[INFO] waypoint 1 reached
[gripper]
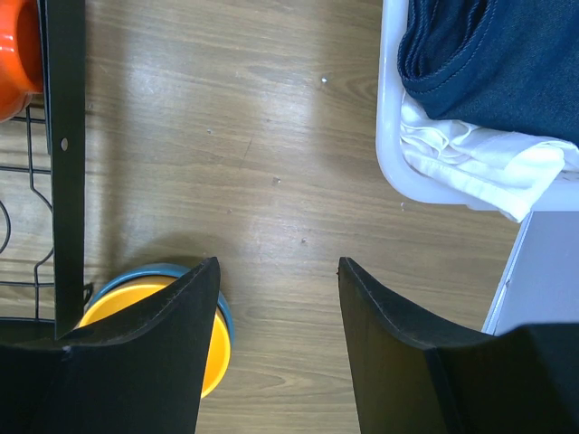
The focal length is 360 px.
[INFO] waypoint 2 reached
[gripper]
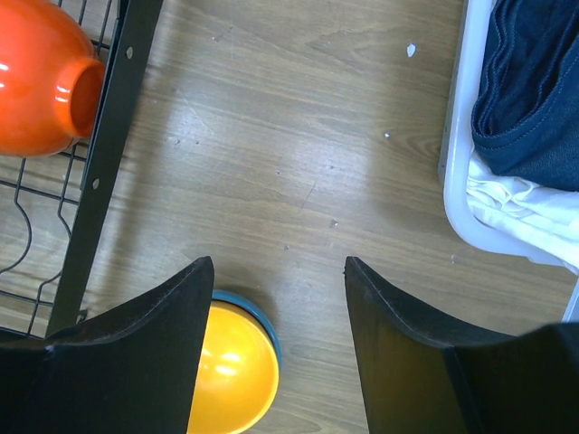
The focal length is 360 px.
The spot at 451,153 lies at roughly 215 mm from the camera.
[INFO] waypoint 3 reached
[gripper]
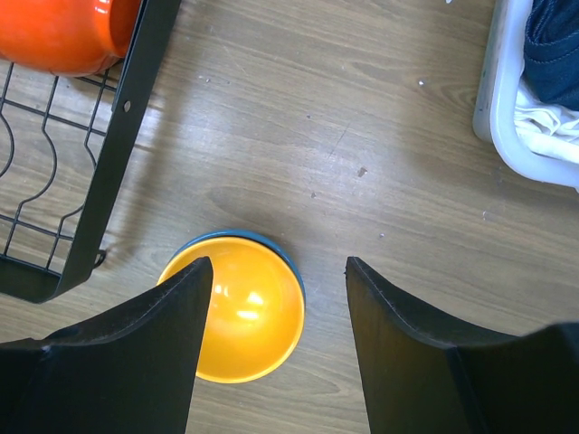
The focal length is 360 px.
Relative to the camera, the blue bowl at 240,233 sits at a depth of 276 mm.
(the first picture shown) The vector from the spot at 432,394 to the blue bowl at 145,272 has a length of 250 mm.
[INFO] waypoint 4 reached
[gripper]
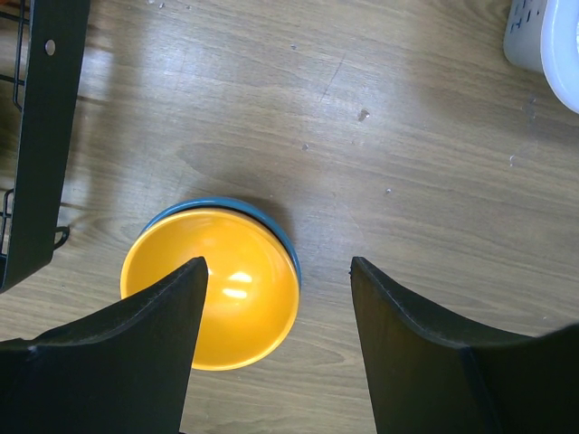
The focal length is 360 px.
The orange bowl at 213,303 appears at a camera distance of 263 mm.
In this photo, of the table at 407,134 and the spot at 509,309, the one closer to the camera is the table at 407,134.
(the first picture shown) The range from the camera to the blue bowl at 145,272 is 267 mm.
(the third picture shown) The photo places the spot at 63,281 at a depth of 261 mm.
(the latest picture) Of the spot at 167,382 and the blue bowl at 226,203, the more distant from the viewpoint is the blue bowl at 226,203.
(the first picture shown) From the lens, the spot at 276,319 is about 341 mm away.
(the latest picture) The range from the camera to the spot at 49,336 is 72 mm.
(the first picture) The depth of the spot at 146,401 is 75 mm.
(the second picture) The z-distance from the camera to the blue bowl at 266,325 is 289 mm.
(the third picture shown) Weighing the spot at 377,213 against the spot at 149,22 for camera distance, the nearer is the spot at 149,22.
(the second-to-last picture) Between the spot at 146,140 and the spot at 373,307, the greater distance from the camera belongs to the spot at 146,140.
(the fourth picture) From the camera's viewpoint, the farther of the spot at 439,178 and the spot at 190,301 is the spot at 439,178.
